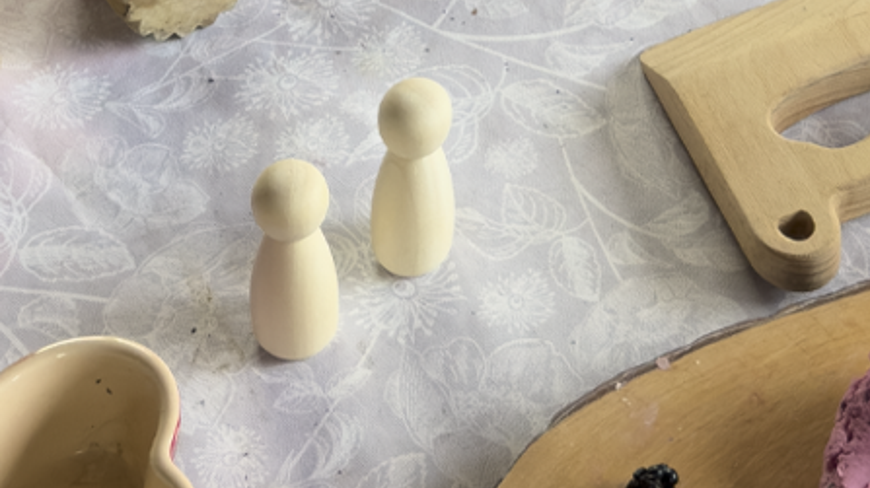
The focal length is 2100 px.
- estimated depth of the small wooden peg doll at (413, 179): 23.0 inches
